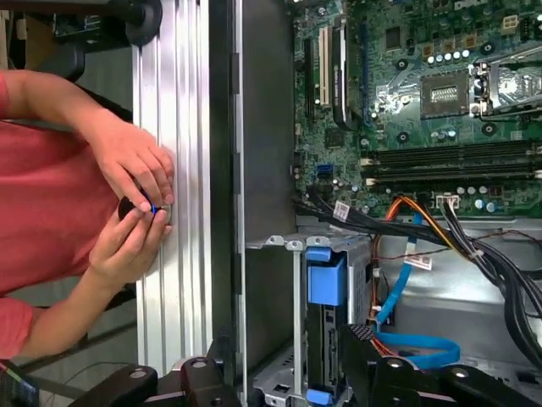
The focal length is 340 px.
<question>Pick the farther one: the spot at pixel <292, 52> or the spot at pixel <526, 187>.</question>
<answer>the spot at pixel <292, 52></answer>
<question>the spot at pixel <22, 97> further from lens than the spot at pixel <505, 178></question>
<answer>yes</answer>
<question>Can you tell me whether the spot at pixel <445, 330> or the spot at pixel <532, 278> is closer to the camera?</question>
<answer>the spot at pixel <532, 278></answer>
<question>What's the distance from my viewpoint to the spot at pixel <227, 307>? Measure in meters.</question>
<answer>about 0.255 metres</answer>
<question>In the actual world, the spot at pixel <22, 97> is how far from the spot at pixel <532, 278>? Measure in meters.</question>
<answer>about 0.821 metres</answer>
<question>How much distance lies between the spot at pixel <526, 187> and the spot at pixel <445, 330>, point to point? Measure in meters.</question>
<answer>about 0.159 metres</answer>
